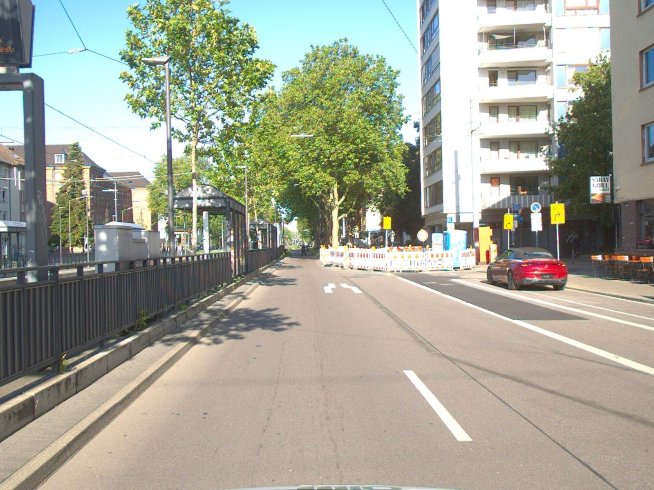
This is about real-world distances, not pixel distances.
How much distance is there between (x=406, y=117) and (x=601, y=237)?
21.1 m

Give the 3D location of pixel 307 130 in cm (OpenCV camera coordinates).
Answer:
(-167, -967, 5847)

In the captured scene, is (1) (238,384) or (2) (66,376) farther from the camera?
(1) (238,384)

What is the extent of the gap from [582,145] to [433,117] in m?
19.2

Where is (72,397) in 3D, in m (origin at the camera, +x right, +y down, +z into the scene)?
(-2.34, 1.34, 6.03)

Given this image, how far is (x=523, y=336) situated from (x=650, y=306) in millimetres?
7415

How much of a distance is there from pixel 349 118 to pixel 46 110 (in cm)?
5282

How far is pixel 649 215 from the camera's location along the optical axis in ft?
96.0

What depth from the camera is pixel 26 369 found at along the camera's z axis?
17.9 ft

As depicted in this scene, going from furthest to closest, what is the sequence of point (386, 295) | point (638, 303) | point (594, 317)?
1. point (386, 295)
2. point (638, 303)
3. point (594, 317)

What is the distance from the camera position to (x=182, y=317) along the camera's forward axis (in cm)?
1167

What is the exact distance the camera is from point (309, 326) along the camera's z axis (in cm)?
1232

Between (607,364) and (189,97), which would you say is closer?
(607,364)

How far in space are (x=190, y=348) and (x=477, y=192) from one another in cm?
4703

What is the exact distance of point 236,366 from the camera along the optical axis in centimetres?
838

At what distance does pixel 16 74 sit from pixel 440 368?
224 inches

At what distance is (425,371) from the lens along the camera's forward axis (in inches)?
318

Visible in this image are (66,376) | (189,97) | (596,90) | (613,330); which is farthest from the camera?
(596,90)

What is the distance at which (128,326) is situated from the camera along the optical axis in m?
8.51

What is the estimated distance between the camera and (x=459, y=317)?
1419 centimetres

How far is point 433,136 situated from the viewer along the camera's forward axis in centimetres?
5895

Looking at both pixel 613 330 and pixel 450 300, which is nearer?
pixel 613 330

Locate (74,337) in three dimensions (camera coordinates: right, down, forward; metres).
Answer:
(-2.54, 0.89, 6.60)
